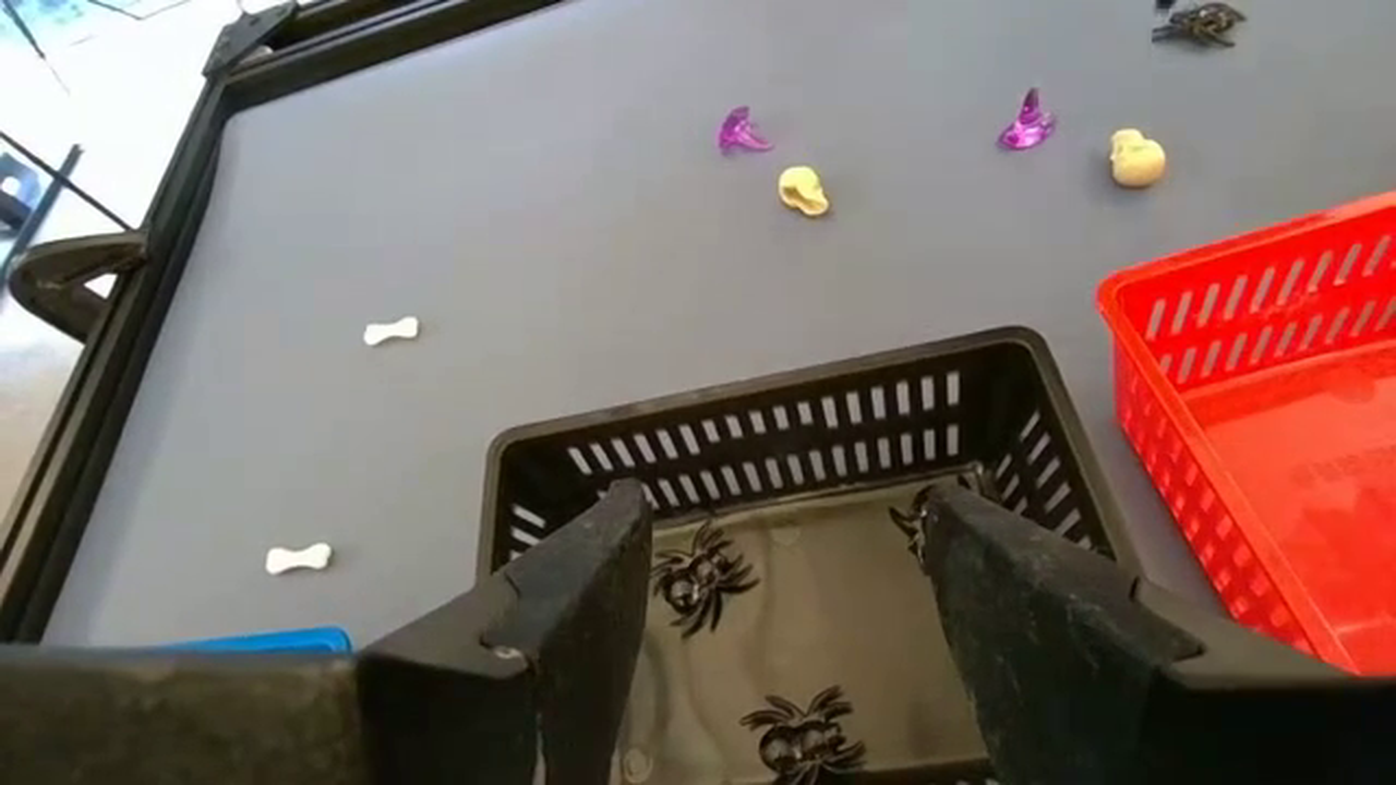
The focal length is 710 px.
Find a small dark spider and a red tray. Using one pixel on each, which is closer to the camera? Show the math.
Small dark spider: pixel (694, 574), depth ≈ 22.6 cm
Red tray: pixel (1253, 319), depth ≈ 19.5 cm
Comparison: 19.5 < 22.6
Answer: red tray
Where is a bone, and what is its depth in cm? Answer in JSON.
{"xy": [313, 557], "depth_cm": 26.8}
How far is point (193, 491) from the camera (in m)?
0.303
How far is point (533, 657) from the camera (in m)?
0.061
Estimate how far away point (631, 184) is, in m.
0.332
